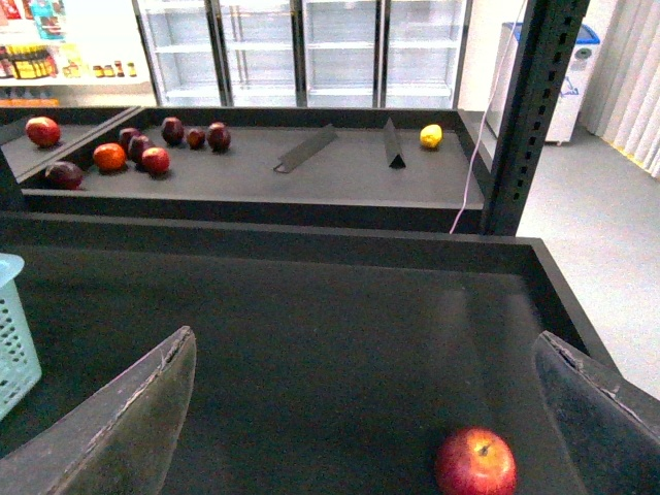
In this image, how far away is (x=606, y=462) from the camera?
7.7 cm

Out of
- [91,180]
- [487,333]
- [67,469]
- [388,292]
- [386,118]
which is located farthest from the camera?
[386,118]

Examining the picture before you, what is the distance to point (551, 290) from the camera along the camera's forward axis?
0.66m

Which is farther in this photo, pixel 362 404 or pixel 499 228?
pixel 499 228

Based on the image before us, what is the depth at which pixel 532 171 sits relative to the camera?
0.71 m

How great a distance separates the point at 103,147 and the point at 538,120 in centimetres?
120.1

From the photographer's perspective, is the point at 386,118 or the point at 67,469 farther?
the point at 386,118

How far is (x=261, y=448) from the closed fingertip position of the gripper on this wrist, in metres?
0.46

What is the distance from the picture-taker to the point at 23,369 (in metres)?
0.54

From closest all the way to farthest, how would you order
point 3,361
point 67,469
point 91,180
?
point 67,469 → point 3,361 → point 91,180

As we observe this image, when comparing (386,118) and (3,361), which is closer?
(3,361)

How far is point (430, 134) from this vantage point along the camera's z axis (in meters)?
1.33

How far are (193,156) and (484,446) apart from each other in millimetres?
1208

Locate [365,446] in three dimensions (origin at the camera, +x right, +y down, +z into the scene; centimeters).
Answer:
(4.3, 23.6, 49.8)

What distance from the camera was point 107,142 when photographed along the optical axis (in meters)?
1.38

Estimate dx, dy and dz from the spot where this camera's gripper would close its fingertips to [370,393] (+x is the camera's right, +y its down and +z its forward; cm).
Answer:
(4.8, 17.2, 46.5)

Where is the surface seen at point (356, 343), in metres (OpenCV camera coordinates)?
(0.041, 0.143, 0.643)

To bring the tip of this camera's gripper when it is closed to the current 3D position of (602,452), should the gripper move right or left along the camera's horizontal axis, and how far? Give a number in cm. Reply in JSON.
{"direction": "right", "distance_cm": 4.4}

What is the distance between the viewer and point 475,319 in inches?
27.14

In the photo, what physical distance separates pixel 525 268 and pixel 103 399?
0.80 meters

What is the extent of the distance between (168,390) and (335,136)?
1442mm

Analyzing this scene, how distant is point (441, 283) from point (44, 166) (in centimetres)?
111.4

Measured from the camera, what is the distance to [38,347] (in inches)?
24.73

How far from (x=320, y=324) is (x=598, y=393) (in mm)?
611

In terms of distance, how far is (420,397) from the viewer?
558 millimetres

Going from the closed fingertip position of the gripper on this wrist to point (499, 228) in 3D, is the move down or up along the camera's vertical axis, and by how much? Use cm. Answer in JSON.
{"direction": "up", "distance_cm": 6.9}

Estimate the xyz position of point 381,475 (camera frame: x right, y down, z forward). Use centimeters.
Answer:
(5.8, 25.5, 46.6)
